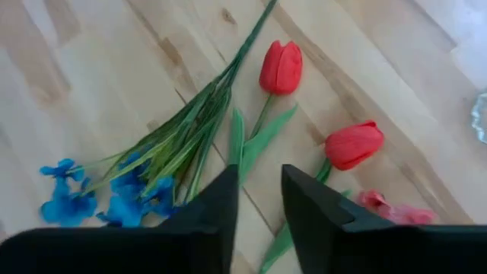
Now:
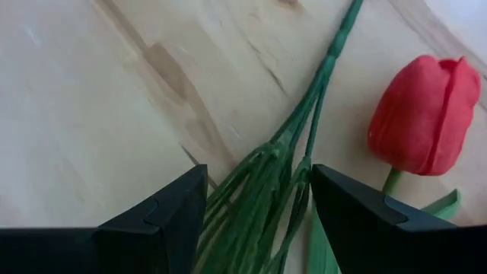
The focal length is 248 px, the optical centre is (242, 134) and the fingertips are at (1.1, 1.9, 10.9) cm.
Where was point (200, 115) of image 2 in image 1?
[184, 73]
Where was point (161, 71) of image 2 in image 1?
[167, 52]
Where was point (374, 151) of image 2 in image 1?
[260, 85]
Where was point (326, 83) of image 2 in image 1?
[244, 55]
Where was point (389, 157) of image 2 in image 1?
[264, 86]
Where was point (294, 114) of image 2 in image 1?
[228, 68]
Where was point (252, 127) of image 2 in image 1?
[208, 78]
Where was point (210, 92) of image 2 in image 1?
[190, 62]
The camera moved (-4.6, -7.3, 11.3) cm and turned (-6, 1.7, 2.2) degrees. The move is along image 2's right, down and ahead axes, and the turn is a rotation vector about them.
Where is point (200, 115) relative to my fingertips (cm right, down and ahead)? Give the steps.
Match in image 1: (184, 73)
Lens distortion: small
Without the rotation = (184, 73) rotated by (6, -1.7, -2.2) degrees = (171, 47)
Disparity in y = 47 − 115 = -68 px
Pixels from centre = 47 − 134 = -87 px
Depth = (focal length × move down − pixels from centre × move ahead) ÷ disparity = (248 × (-7.3) − (-87) × 11.3) ÷ (-68) = (-1810.4 − (-983.1)) ÷ (-68) = -827.3 ÷ (-68) = 12.2 cm
Right of the camera = (x − centre x) × depth ÷ focal length = (200 − 242) × 12.2 ÷ 248 = -2.1 cm
Down from the camera = (y − centre y) × depth ÷ focal length = (115 − 134) × 12.2 ÷ 248 = -0.9 cm
Offset = (right, down, depth) − fingertips = (-2.1, -0.9, 12.2) − (1.1, 1.9, 10.9) = (-3.2, -2.8, 1.3) cm
Between the fingers? no
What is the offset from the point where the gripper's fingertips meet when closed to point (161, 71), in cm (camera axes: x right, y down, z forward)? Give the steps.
Match in image 1: (167, 52)
Lens distortion: small
Without the rotation = (167, 52) rotated by (6, -1.7, -2.2) degrees = (152, 24)
Disparity in y = 24 − 71 = -47 px
Pixels from centre = 24 − 134 = -110 px
Depth = (focal length × move down − pixels from centre × move ahead) ÷ disparity = (248 × (-7.3) − (-110) × 11.3) ÷ (-47) = (-1810.4 − (-1243)) ÷ (-47) = -567.4 ÷ (-47) = 12.1 cm
Right of the camera = (x − centre x) × depth ÷ focal length = (161 − 242) × 12.1 ÷ 248 = -4.0 cm
Down from the camera = (y − centre y) × depth ÷ focal length = (71 − 134) × 12.1 ÷ 248 = -3.1 cm
Offset = (right, down, depth) − fingertips = (-4.0, -3.1, 12.1) − (1.1, 1.9, 10.9) = (-5.1, -5.0, 1.2) cm
Between the fingers? no
